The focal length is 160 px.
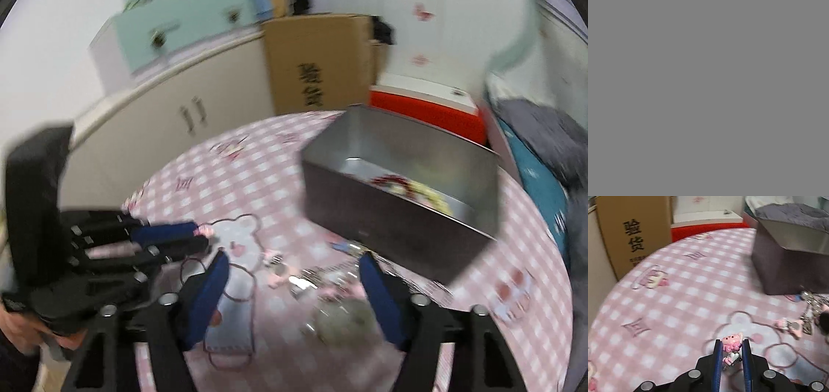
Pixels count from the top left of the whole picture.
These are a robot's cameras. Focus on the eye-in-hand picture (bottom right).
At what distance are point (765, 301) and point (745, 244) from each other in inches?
5.57

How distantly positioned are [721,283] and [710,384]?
142 mm

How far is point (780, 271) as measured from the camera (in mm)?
159

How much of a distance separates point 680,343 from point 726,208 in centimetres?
171.4

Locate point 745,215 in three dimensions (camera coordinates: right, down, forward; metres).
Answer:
(0.368, -0.844, 1.497)

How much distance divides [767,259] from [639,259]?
99.2cm

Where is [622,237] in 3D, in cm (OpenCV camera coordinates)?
(-55.1, -35.5, 83.6)

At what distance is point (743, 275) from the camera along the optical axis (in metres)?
0.21

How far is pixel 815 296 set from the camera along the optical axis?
7.21 inches

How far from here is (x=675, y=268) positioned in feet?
0.73

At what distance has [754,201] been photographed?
4.491ft

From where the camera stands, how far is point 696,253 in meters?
0.25

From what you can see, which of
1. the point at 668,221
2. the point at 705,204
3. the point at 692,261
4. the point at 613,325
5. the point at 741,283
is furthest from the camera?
the point at 705,204

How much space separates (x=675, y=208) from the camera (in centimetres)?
140.9

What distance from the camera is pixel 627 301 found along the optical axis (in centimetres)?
18.0

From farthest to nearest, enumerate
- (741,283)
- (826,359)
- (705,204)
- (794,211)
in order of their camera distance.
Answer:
(705,204)
(794,211)
(741,283)
(826,359)

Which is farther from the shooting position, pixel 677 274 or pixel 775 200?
pixel 775 200

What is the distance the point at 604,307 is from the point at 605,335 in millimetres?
47

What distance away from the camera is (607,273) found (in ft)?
2.94

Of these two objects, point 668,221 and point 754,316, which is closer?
point 754,316

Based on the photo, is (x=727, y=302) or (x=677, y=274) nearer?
(x=727, y=302)

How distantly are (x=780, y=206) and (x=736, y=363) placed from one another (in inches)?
64.40

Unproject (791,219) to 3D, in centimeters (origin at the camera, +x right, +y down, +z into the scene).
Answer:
(68.9, -66.8, 110.2)
